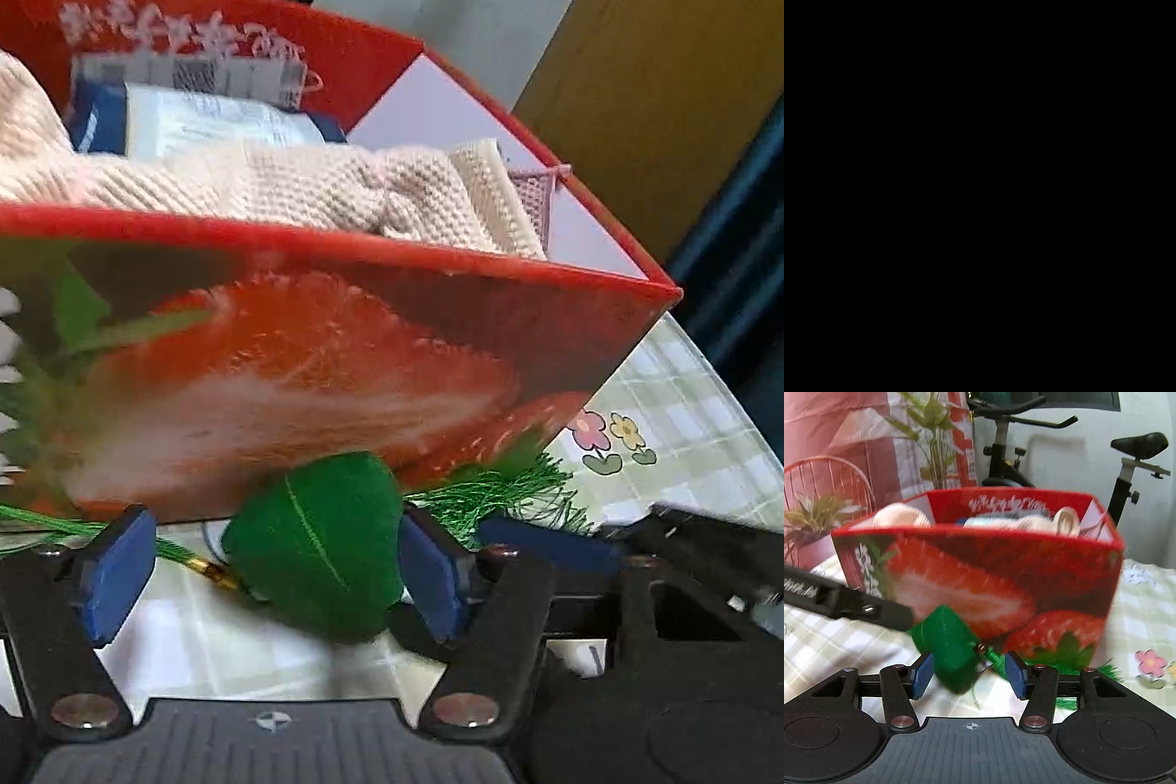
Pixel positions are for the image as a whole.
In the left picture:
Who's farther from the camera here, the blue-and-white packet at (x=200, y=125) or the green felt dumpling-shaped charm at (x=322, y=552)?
the blue-and-white packet
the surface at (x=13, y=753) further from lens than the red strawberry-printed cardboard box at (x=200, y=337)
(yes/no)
no
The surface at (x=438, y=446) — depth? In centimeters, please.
around 24.3 cm
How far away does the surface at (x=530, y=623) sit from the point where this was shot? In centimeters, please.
around 8.2 cm
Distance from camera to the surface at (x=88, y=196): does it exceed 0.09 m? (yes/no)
yes
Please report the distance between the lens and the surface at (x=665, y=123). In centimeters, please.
around 69.1 cm
